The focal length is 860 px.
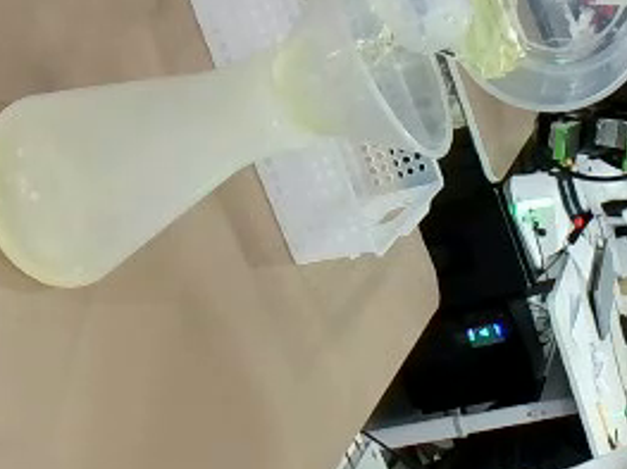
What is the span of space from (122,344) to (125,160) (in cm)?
13.1

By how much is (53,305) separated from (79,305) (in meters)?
0.020

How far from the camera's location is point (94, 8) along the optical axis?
0.536 meters

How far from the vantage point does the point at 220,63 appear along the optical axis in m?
0.650

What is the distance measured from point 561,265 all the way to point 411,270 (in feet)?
3.825

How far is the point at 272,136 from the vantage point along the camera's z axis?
38.1cm

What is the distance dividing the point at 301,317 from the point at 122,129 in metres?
0.306

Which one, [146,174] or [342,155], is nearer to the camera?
[146,174]

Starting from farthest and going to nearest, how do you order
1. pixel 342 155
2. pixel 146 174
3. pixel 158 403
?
pixel 342 155 > pixel 158 403 > pixel 146 174

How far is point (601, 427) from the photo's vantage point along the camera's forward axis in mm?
1889

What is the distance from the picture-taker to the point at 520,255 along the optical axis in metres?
1.829

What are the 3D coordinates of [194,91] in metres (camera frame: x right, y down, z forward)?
(-0.054, -0.063, 0.380)

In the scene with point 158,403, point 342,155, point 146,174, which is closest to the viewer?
point 146,174

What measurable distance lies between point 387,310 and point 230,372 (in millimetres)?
270

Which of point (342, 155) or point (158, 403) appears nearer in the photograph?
point (158, 403)

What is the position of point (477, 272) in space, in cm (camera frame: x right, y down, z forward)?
(36.6, 8.5, 190.4)

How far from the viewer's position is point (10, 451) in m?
0.389

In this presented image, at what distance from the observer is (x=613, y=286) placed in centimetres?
243.0

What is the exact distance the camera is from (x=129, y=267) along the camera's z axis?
1.667ft

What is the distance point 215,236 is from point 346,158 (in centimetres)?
11.5

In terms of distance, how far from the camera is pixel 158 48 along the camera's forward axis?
59.3 cm

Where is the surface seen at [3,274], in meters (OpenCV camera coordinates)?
(-0.157, 0.019, 0.418)
